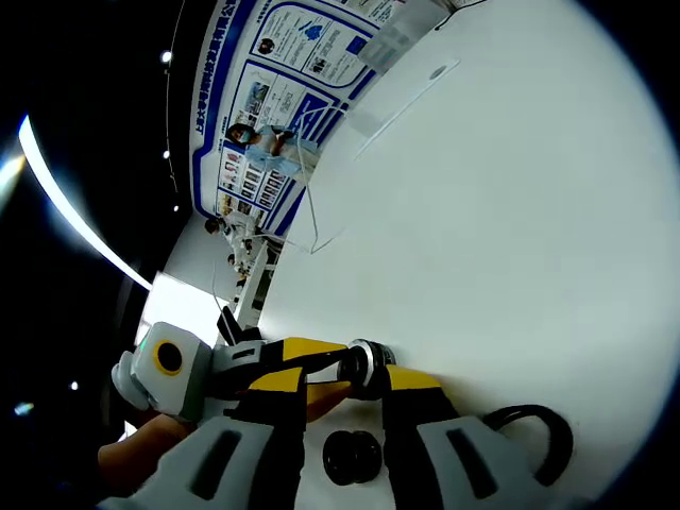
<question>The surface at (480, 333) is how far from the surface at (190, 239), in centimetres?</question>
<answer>about 486.4 centimetres</answer>
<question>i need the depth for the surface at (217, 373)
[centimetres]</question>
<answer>about 14.6 centimetres</answer>
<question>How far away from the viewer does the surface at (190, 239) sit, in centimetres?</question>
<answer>about 375.3 centimetres</answer>
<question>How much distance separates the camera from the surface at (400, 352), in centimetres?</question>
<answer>about 13.3 centimetres</answer>
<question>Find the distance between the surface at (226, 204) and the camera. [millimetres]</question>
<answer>about 3548 millimetres</answer>
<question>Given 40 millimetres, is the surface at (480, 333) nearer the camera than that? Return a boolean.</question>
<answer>false</answer>
